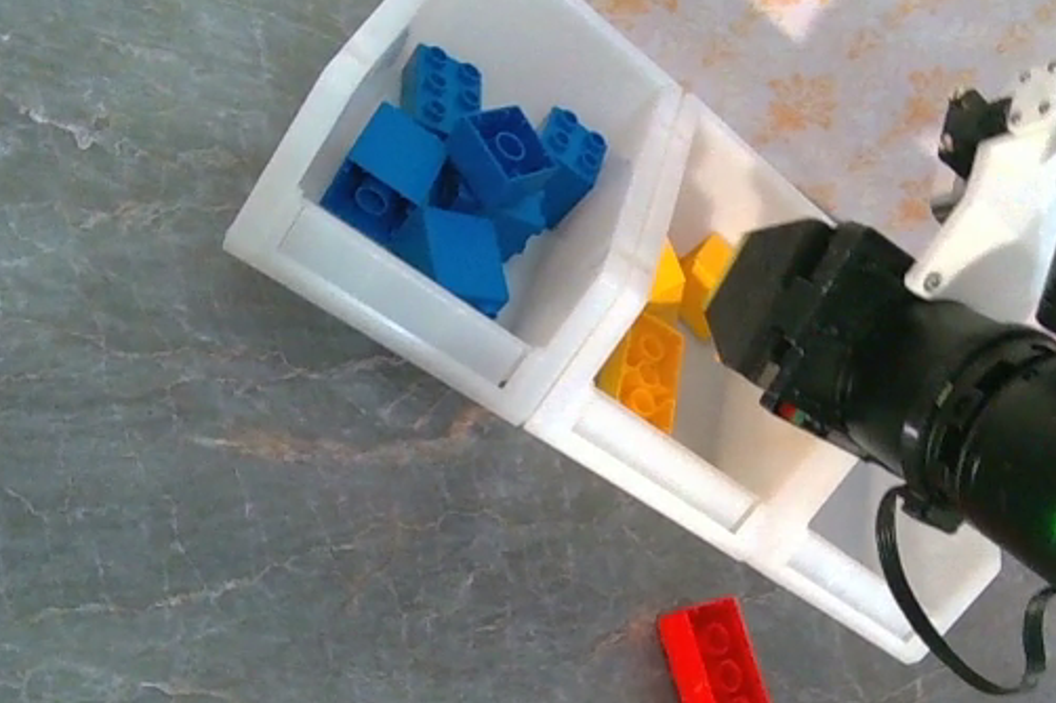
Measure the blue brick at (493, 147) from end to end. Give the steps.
Physical size ≈ 3.7 cm
Edge pixels: (473, 114), (523, 197)
Apparent size = sqrt((523 - 473)^2 + (197 - 114)^2) = 97 px
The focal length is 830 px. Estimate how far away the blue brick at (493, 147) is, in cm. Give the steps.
Distance = focal length * physical size / apparent size = 830 * 3.7 / 97 = 31.7 cm
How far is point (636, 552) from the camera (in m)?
0.37
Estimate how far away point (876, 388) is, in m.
0.26
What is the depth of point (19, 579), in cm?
22.6
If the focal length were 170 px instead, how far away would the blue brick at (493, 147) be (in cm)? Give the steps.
Distance = focal length * physical size / apparent size = 170 * 3.7 / 97 = 6.5 cm
